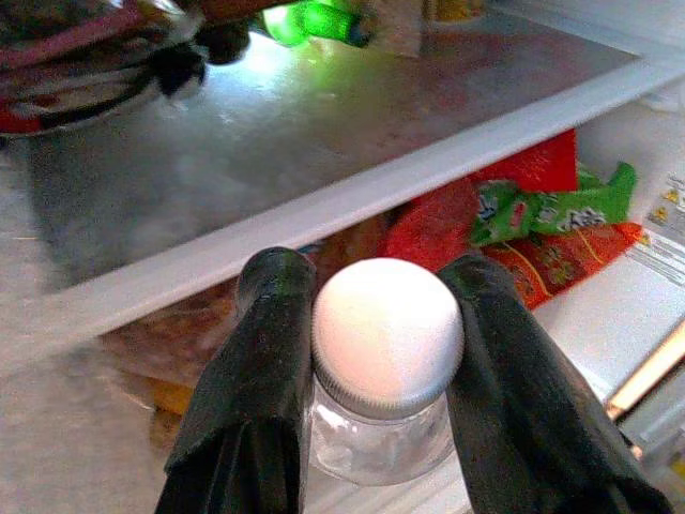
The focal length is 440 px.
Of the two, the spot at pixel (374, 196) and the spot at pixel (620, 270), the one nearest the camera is the spot at pixel (374, 196).
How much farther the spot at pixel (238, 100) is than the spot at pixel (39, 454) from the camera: 22.8 cm.
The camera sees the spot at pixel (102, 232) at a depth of 27.2 cm.
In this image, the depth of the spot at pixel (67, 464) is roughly 17.3 cm.
